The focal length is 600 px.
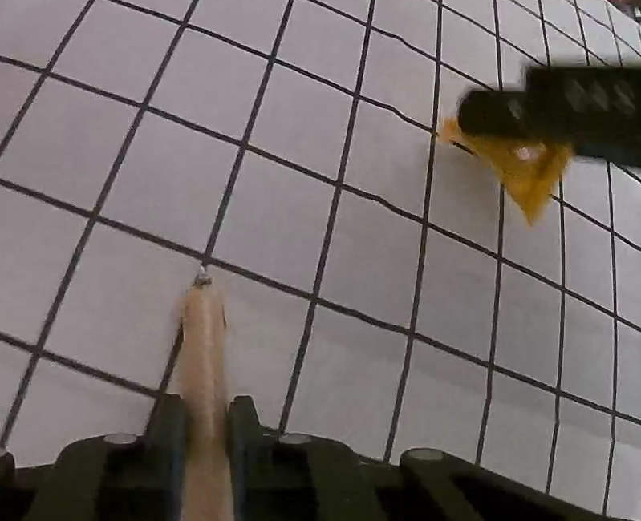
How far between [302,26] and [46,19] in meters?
0.105

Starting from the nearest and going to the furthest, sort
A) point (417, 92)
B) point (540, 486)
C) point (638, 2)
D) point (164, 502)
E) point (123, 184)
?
point (164, 502)
point (123, 184)
point (540, 486)
point (417, 92)
point (638, 2)

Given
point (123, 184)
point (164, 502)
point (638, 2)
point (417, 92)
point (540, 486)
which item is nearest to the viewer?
point (164, 502)

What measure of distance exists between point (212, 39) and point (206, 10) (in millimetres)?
16

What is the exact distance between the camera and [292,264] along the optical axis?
0.195 meters

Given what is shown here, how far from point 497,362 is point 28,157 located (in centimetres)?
17.9

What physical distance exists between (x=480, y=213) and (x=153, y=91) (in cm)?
13.6

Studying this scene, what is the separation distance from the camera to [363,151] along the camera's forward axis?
0.742 ft

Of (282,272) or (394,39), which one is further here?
(394,39)

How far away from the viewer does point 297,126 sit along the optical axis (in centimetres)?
21.8

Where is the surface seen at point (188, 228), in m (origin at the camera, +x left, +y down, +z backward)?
(0.041, -0.010, -0.184)

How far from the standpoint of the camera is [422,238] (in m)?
0.222

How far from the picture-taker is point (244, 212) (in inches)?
7.68

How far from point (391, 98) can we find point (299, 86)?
0.042 metres

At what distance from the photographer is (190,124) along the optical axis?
0.199 metres

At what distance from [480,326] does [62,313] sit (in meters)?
0.146

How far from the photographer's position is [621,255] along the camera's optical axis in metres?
0.275

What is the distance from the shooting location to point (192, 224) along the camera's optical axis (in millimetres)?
185

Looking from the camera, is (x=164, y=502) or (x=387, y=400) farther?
(x=387, y=400)

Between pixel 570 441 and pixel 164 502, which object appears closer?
pixel 164 502

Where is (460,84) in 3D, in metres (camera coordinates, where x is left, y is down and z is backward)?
(-0.068, -0.081, -0.268)

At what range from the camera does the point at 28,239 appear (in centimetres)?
16.1

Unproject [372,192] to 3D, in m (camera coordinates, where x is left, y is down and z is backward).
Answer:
(-0.019, -0.025, -0.220)
